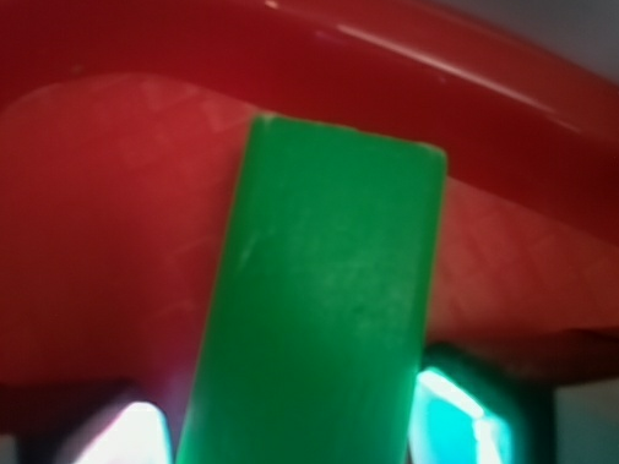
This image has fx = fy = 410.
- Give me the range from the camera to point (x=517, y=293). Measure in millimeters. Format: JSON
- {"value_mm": 89}
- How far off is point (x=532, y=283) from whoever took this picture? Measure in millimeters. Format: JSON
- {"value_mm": 90}
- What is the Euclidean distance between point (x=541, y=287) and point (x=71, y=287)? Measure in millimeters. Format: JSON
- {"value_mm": 102}
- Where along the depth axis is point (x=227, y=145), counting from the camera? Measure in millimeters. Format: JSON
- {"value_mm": 88}
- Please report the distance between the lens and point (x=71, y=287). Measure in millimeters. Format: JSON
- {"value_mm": 80}
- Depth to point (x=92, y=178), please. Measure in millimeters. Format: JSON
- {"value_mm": 84}
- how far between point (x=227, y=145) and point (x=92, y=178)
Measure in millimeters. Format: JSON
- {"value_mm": 30}
